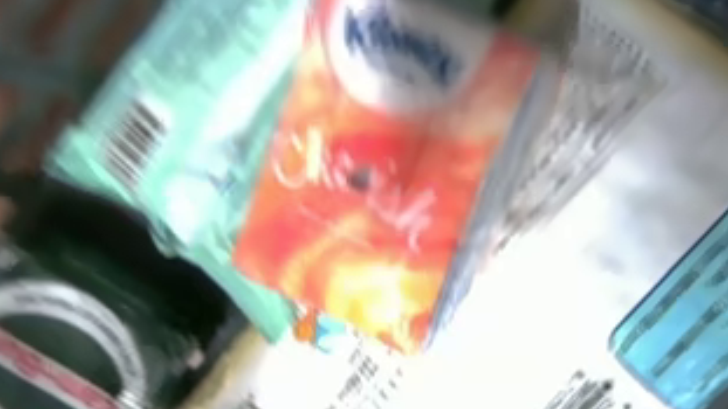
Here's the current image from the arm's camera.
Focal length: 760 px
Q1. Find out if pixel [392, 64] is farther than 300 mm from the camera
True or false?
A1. False.

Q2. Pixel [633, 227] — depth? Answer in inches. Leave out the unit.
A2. 6.7

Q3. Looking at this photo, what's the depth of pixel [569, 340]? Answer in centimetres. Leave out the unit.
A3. 17.5

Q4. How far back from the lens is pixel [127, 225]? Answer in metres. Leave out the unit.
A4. 0.242

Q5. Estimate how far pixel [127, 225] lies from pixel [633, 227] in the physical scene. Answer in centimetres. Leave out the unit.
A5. 15.1

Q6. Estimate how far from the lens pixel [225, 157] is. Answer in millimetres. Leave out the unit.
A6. 203

